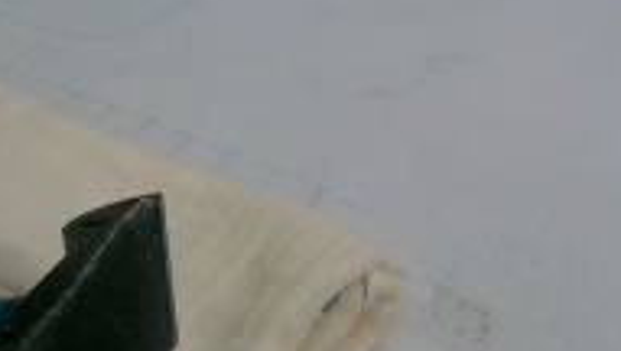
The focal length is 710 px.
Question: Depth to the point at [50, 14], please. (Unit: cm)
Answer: Approximately 35.2 cm

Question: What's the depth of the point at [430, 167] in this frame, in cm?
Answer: Approximately 26.3 cm

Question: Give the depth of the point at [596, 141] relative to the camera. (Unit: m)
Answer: Approximately 0.278 m

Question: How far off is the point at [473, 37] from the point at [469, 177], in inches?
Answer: Approximately 4.3 in

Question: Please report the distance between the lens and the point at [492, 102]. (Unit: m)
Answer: Approximately 0.299 m

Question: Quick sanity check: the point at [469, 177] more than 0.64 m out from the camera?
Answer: Nope

